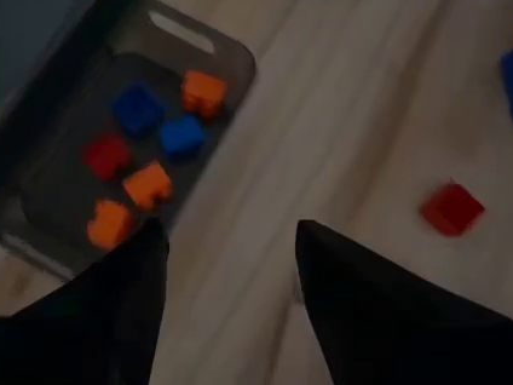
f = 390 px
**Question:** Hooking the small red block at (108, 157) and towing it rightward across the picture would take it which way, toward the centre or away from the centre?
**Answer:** toward the centre

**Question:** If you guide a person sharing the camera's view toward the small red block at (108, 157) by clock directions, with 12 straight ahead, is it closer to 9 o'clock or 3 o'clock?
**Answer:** 9 o'clock

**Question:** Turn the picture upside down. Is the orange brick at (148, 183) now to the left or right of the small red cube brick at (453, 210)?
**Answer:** right

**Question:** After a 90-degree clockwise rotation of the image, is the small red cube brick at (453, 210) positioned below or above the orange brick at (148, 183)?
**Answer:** below

